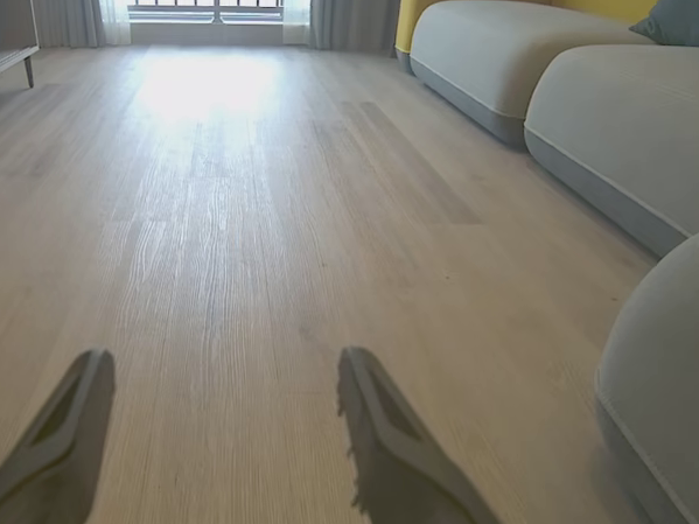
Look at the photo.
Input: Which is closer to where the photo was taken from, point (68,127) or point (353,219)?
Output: point (353,219)
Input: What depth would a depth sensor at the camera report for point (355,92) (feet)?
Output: 8.3 feet
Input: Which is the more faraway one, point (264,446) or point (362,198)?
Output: point (362,198)
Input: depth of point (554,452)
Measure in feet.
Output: 2.7 feet
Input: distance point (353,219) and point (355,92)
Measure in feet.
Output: 4.2 feet
